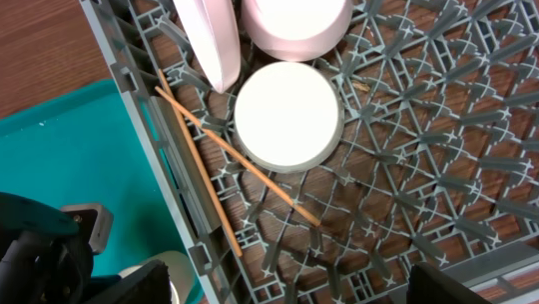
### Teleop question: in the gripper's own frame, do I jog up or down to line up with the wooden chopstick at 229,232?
Down.

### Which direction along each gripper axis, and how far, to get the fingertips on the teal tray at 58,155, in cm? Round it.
Left by 30 cm, down by 10 cm and forward by 30 cm.

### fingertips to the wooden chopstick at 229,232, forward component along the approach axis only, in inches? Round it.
~9 in.

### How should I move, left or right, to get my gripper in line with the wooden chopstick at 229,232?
Left.

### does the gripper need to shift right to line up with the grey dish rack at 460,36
Yes.

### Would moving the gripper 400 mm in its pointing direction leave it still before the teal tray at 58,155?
No.

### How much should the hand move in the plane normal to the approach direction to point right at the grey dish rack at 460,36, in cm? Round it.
Right by 19 cm and up by 5 cm.

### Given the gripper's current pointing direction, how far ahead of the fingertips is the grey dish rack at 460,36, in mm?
~321 mm.

